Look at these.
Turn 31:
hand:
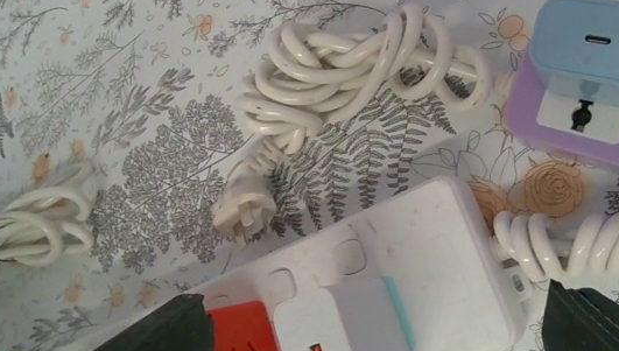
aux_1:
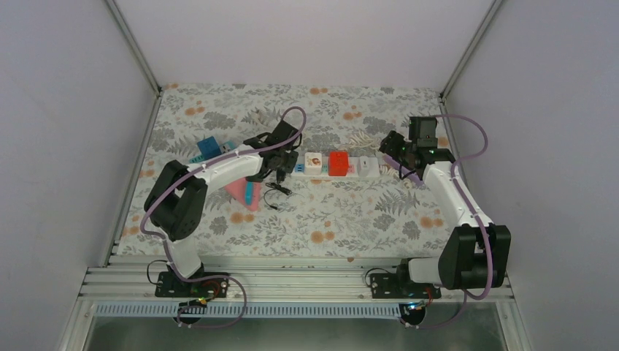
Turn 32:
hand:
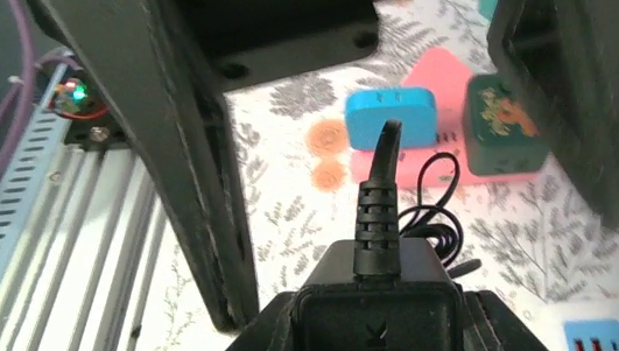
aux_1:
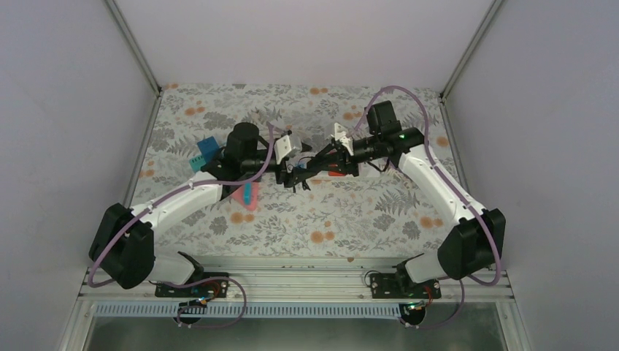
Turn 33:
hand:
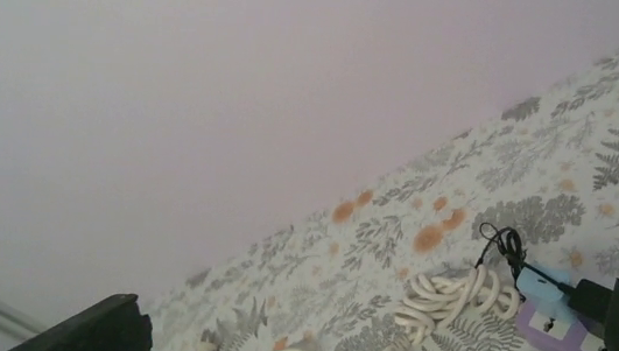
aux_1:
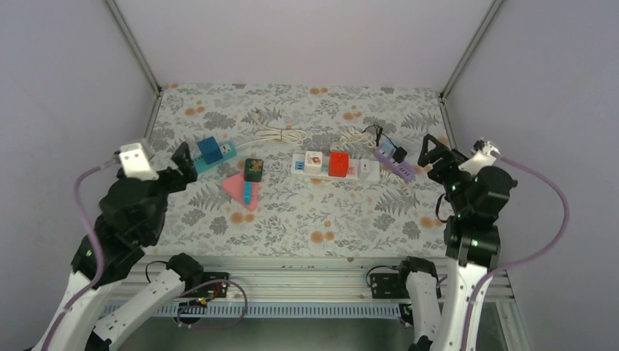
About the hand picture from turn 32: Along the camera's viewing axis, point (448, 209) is 38.2 cm out.
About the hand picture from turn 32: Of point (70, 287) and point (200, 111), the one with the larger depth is point (70, 287).
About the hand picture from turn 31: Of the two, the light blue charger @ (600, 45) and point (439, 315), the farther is point (439, 315).
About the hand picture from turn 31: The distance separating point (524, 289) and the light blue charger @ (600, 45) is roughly 11.6 cm.
